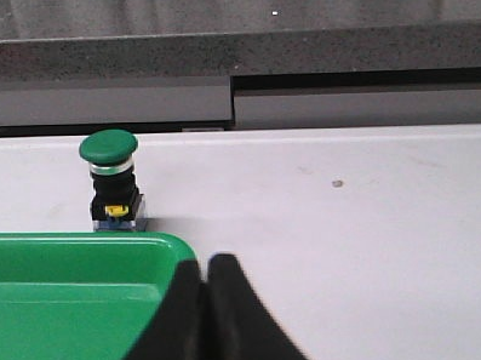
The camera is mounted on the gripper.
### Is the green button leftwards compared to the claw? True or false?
true

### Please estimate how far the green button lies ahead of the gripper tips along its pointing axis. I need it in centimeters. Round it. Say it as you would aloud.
twenty-six centimetres

